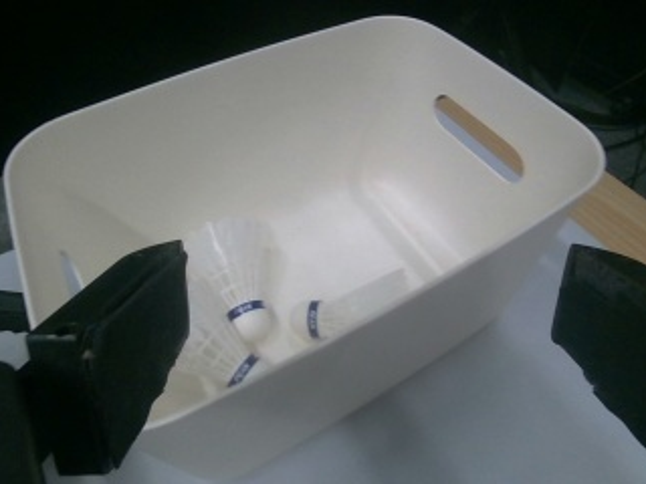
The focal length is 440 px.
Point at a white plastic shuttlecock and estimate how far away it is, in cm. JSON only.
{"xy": [321, 317], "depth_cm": 28.6}
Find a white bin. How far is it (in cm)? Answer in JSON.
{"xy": [295, 136], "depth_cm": 32.8}
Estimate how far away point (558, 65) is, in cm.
125.2
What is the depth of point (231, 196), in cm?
33.2
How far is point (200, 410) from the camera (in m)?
0.141
